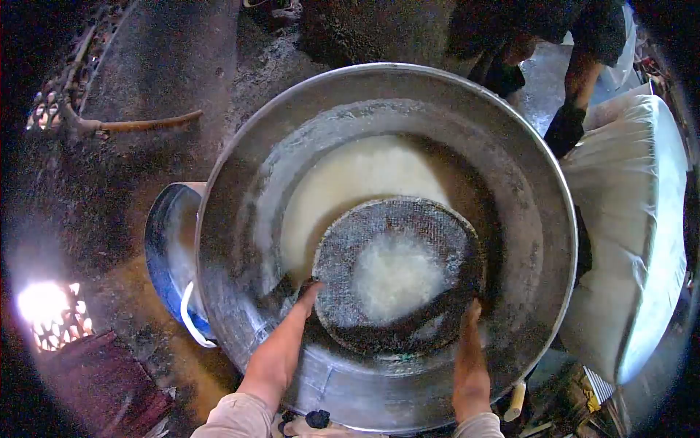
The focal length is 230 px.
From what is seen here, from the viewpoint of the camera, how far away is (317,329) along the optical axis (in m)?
0.66

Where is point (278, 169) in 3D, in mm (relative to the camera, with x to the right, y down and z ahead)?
(-197, -128, 525)

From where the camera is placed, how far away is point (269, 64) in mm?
1010

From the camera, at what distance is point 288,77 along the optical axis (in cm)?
103.8

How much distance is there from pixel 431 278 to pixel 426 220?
0.20 m

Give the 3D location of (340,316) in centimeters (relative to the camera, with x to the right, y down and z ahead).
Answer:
(-5.8, 32.5, 72.0)

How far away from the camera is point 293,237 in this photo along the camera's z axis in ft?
2.57

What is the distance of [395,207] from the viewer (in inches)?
25.68

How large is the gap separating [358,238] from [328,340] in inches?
13.96

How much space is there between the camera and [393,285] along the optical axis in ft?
2.38

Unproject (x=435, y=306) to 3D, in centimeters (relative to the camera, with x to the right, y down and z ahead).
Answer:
(25.4, 27.9, 67.2)

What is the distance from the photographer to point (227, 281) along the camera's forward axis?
448 mm

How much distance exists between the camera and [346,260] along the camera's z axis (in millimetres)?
714

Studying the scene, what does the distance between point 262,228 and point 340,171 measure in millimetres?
303

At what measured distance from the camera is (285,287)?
0.72m
